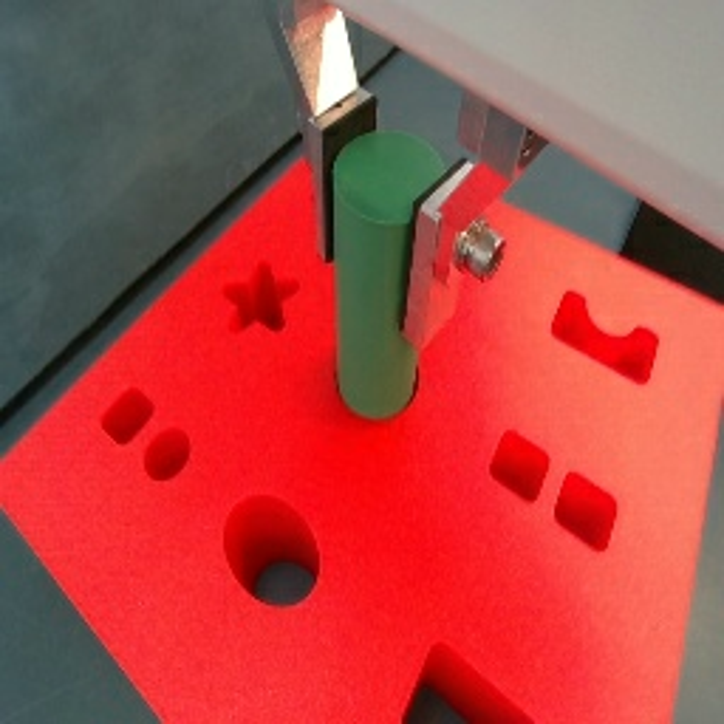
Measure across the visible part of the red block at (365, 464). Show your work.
Actual span ≈ 25.0 cm
Edge pixels: (50, 415), (701, 517)
Span in the image = √((701 - 50)² + (517 - 415)²) = 659 px
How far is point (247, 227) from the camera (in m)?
0.24
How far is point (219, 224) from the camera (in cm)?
33.1
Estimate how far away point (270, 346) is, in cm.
19.7
